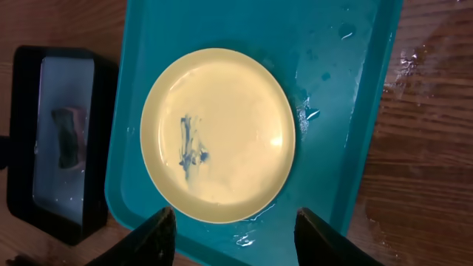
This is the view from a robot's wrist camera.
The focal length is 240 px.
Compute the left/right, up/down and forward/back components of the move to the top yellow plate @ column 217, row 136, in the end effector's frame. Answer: Left: 2.0 cm / down: 4.5 cm / forward: 17.2 cm.
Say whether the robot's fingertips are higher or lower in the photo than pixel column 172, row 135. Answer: Lower.
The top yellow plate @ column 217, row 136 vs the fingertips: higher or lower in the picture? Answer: Higher.
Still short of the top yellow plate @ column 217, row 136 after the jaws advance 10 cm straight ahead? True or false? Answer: True.
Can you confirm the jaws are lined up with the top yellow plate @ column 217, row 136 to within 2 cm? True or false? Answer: False.
